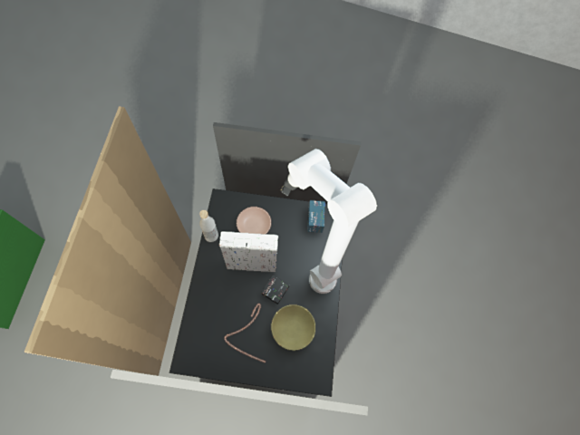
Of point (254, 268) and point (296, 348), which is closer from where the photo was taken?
point (296, 348)

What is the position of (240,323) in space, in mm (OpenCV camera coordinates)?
(-200, 426, 1602)

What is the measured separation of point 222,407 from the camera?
222.3 cm

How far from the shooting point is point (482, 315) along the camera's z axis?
2.513 m

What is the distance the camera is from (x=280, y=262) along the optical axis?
5.630ft

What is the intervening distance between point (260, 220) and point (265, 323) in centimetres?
45.5

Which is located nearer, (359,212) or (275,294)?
(359,212)

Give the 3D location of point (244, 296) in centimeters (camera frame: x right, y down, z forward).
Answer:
(-19.0, 32.9, 164.7)

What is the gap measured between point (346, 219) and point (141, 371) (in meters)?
1.501

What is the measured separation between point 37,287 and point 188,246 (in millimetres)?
947

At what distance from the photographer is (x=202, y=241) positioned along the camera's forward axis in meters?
1.737

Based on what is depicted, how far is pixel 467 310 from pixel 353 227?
1781mm

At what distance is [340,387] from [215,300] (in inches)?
43.24

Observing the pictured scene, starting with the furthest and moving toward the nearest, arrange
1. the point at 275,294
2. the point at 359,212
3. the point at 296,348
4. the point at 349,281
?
the point at 349,281 > the point at 275,294 > the point at 296,348 > the point at 359,212

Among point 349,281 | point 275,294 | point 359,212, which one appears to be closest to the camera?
point 359,212

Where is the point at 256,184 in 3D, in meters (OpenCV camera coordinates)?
(-0.180, -0.179, 2.154)

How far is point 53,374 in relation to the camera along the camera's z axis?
2.246 meters

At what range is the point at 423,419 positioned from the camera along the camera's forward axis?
2.253 m

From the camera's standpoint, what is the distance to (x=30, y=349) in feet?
3.448

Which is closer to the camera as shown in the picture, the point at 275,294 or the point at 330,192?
the point at 330,192

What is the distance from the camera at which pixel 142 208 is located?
1.688 m

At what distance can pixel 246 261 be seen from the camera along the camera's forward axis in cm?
158.2

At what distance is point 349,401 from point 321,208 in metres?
1.223
